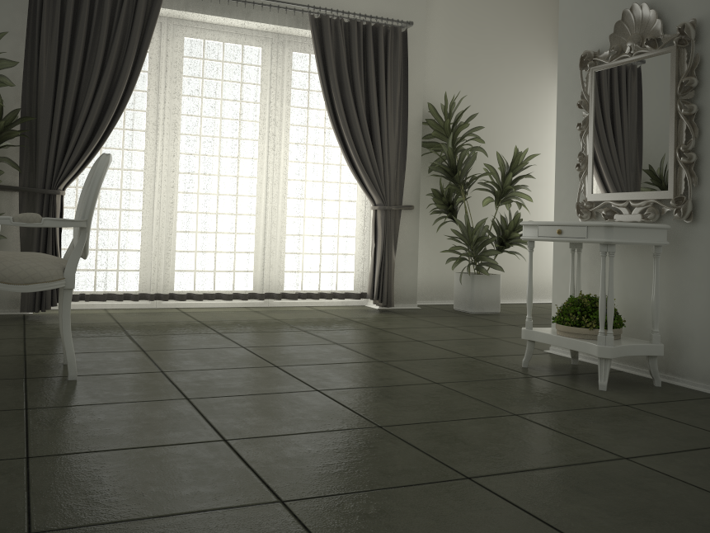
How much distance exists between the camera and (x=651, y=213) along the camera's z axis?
3.82 metres

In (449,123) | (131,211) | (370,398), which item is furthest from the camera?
(449,123)

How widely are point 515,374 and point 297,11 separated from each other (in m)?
3.98

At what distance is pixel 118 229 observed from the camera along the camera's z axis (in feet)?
19.0

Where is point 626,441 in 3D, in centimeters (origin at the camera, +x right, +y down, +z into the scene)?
(97, 62, 270)

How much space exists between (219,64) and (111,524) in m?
4.86

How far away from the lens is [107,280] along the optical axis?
576 centimetres

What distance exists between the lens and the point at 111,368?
3.64 m

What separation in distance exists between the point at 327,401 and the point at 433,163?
152 inches

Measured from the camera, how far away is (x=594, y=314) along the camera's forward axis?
3.76 meters

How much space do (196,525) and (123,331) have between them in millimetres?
3272

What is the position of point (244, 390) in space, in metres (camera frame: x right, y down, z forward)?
(-0.49, 0.54, 3.26)

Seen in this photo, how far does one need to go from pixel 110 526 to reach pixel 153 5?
4766 mm

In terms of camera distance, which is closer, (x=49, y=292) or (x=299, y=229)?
(x=49, y=292)

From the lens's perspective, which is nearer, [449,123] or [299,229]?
[299,229]

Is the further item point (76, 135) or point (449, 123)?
point (449, 123)

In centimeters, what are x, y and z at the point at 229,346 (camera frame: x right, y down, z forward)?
(-75, 48, 440)

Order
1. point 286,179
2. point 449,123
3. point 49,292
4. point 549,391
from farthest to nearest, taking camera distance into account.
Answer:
1. point 449,123
2. point 286,179
3. point 49,292
4. point 549,391

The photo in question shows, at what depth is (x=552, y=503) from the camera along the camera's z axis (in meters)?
2.05

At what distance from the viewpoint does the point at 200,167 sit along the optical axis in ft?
19.6

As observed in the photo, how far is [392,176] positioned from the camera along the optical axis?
652 centimetres

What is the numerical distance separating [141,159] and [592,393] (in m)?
3.91

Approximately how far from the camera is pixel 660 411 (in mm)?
3176
